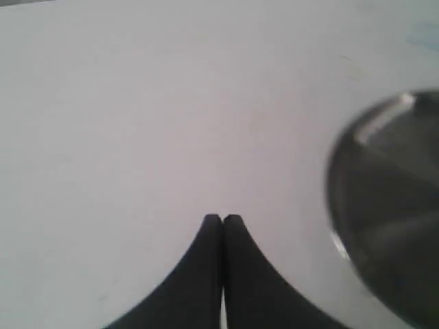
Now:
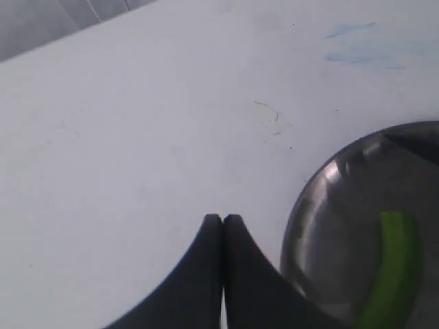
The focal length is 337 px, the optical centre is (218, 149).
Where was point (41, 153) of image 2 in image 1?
[164, 63]
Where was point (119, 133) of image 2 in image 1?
[226, 63]
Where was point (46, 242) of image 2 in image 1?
[160, 115]
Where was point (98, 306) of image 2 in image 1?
[193, 160]
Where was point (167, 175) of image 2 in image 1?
[259, 96]
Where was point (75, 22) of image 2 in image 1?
out of view
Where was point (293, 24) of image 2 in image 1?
[384, 20]
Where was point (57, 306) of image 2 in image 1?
[163, 153]
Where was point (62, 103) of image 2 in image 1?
[185, 35]
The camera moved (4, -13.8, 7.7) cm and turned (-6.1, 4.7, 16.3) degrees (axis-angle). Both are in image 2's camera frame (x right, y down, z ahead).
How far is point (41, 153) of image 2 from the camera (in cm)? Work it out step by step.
Same point in image 1: (164, 63)
Lens distortion: small
Without the rotation = (164, 63) rotated by (6.1, -4.7, -16.3) degrees = (105, 46)
Parallax in y = 46 - 153 = -107 px
Pixels from centre = 46 - 149 = -103 px
Depth = (focal length * move down - pixels from centre * move ahead) / parallax = (337 * (-13.8) - (-103) * 7.7) / (-107) = (-4650.6 - (-793.1)) / (-107) = -3857.5 / (-107) = 36.1 cm
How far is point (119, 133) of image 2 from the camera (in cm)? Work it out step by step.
Same point in image 1: (226, 63)
Lens distortion: small
Without the rotation = (226, 63) rotated by (6.1, -4.7, -16.3) degrees = (168, 29)
Parallax in y = 29 - 133 = -104 px
Pixels from centre = 29 - 149 = -120 px
Depth = (focal length * move down - pixels from centre * move ahead) / parallax = (337 * (-13.8) - (-120) * 7.7) / (-104) = (-4650.6 - (-924)) / (-104) = -3726.6 / (-104) = 35.8 cm
